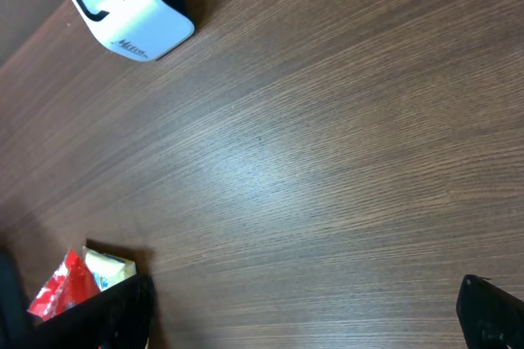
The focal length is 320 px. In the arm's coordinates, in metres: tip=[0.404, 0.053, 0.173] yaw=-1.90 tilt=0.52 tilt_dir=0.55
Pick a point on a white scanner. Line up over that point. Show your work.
White scanner: at (140, 27)
Where the gripper would land: (395, 195)
Gap right in the image ≈ -0.234 m
Gap up in the image ≈ 0.150 m
Image right, in the arm's axes = (cos(yaw), sin(yaw)) = (cos(-1.90), sin(-1.90)) = (-0.323, -0.946)
Image up, in the arm's axes = (-sin(yaw), cos(yaw)) = (0.946, -0.323)
Move = gap right × image right + gap up × image up = -0.234 × (-0.323, -0.946) + 0.150 × (0.946, -0.323) = (0.217, 0.173) m
New position = tip + move = (0.404, 0.053) + (0.217, 0.173) = (0.621, 0.226) m
Distance to move = √(0.217² + 0.173²) = 0.278 m
Lined up already (within 0.02 m)? 0.278 ≥ 0.02, so no
